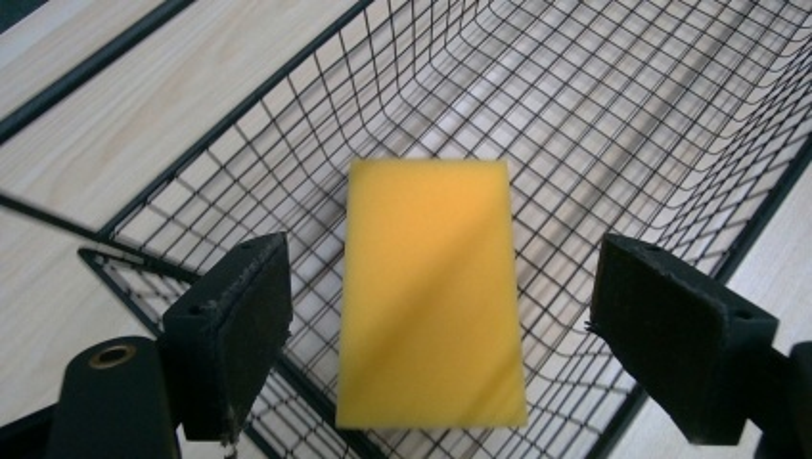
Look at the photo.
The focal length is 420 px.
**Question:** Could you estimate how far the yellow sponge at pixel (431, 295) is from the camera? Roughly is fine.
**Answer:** 16 cm

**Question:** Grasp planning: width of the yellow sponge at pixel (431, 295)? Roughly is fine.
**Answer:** 7 cm

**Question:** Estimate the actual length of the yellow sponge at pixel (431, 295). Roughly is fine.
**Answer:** 10 cm

